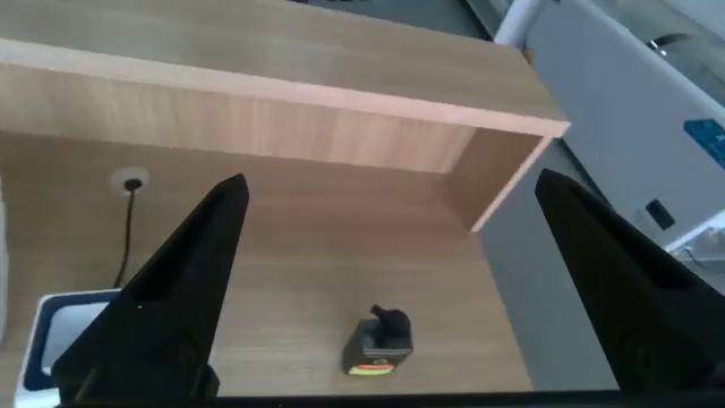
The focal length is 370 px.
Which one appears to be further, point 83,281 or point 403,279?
point 403,279

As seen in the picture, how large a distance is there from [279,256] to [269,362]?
0.497 feet

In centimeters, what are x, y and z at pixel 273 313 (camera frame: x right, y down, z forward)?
(-12.1, 15.2, 51.0)

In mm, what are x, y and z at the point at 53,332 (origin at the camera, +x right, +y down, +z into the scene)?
(-311, 131, 370)

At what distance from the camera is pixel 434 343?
553 millimetres

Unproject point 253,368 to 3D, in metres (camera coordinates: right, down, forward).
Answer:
(-0.136, 0.208, 0.461)

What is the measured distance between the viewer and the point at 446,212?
71.4 centimetres

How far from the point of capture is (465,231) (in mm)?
705

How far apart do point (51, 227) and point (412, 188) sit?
569 mm

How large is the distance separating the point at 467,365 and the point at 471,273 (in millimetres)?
162

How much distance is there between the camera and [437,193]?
2.414 feet

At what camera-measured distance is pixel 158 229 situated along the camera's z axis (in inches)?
20.55

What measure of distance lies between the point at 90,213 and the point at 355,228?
1.273 ft

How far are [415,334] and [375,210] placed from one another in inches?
8.84

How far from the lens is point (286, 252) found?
0.569 m

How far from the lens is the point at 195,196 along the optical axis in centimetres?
57.2

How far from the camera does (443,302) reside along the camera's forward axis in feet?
1.977

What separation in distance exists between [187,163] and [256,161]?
110 mm

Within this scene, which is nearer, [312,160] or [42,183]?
[42,183]

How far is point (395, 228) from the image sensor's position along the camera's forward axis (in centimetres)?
66.0

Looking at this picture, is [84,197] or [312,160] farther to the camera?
[312,160]
